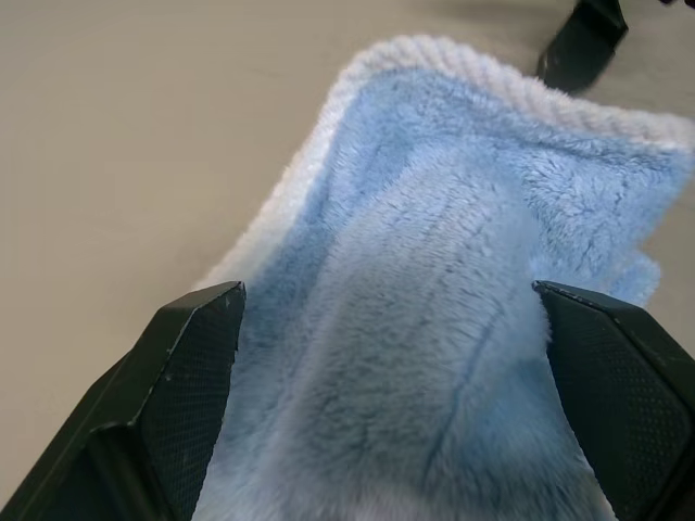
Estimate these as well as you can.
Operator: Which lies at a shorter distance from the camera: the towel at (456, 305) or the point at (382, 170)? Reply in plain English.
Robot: The towel at (456, 305) is closer.
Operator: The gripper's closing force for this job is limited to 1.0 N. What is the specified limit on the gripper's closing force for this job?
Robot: The closing force is limited to 1.0 N.
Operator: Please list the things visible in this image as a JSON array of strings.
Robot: ["light blue cloth with white edging", "left black gripper finger", "right black gripper finger", "beige surface", "dark object near the top right"]
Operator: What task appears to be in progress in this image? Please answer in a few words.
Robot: Handling a cloth with a gripper.
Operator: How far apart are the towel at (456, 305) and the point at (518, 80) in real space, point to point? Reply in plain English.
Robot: Close to 55 mm.
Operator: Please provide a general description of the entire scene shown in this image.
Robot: A soft, light blue cloth with a white stitched border is positioned between two black gripper fingers. The background is a plain beige surface, and part of another dark object is visible near the top right.
